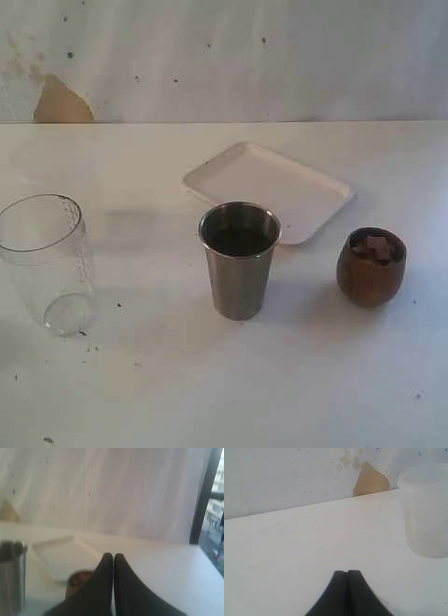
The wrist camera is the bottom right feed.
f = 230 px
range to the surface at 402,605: 33.6 cm
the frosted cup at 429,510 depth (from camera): 35.4 cm
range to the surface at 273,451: 61.4 cm
